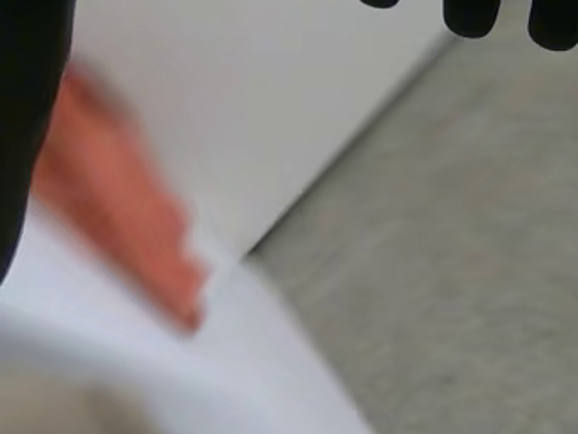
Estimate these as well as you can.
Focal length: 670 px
Given 1.8 m, is the point at (400, 211) nearer the camera than that? (yes/no)
yes
If I drew a straight line from the orange garment located at (129, 216) to the point at (172, 246), how long would it be? No need to be exact.
Somewhere around 0.04 m.
What's the spatial distance between the point at (65, 246) and the point at (117, 275)? No need to be exact.
Around 0.05 m.
Give the 3D distance separating the point at (434, 219) and the point at (338, 409). No need to be exact.
roughly 0.26 m
